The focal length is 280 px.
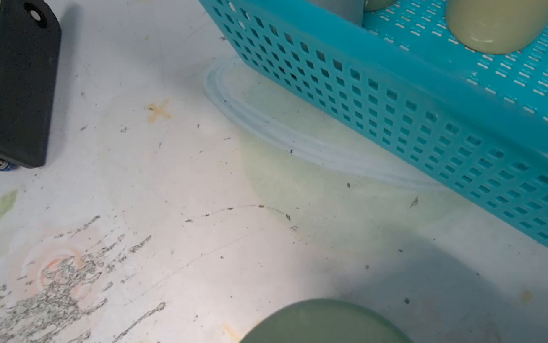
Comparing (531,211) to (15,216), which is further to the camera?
(15,216)

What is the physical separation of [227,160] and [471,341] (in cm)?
20.2

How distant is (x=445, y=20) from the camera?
24.6 cm

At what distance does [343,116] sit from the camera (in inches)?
7.95

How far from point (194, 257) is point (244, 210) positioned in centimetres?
4.6

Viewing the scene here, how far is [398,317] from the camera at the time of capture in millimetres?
157

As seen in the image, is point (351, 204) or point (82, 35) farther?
point (82, 35)

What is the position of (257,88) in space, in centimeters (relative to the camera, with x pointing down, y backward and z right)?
(-6.4, -25.6, -1.2)

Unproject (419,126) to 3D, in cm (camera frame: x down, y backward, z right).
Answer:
(-2.2, -14.4, 7.8)

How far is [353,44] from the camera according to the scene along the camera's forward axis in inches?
4.69

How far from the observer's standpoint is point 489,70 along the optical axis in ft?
0.721

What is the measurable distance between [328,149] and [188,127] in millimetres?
117

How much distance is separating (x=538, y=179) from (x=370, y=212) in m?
0.095

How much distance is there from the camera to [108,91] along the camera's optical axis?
284 mm

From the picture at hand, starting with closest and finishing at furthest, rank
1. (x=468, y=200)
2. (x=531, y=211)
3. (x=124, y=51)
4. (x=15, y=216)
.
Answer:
1. (x=531, y=211)
2. (x=468, y=200)
3. (x=15, y=216)
4. (x=124, y=51)

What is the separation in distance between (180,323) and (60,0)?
34.7cm

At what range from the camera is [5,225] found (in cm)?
24.0

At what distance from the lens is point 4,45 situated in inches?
10.36

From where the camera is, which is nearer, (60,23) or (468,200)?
(468,200)

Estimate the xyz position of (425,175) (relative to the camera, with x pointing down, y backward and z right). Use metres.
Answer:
(0.003, -0.193, 0.110)

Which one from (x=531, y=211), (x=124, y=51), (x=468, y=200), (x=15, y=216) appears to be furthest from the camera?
(x=124, y=51)

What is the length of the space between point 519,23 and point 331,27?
17.8 centimetres

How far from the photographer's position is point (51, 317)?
0.202m
